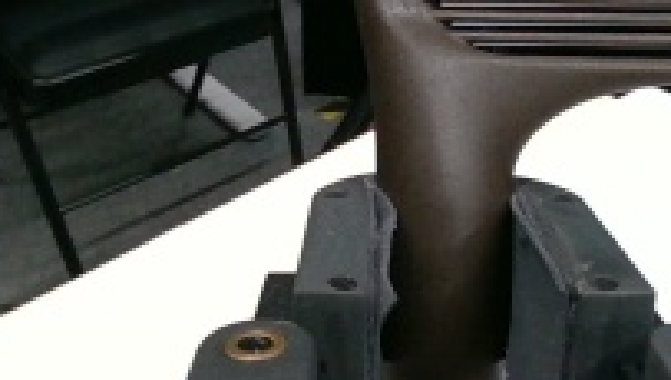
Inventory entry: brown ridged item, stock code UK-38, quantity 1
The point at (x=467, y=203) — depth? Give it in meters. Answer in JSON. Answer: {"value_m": 0.100}
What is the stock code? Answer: UK-38
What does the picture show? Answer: A dark gripper has its two jaws around a smooth brown object with parallel ridges, over a white surface with a black chair in the background.
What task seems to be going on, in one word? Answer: Grasping
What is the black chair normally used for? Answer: It is used for sitting on.
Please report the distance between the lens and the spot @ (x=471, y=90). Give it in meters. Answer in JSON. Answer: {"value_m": 0.100}
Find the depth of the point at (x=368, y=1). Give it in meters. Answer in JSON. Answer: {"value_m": 0.107}
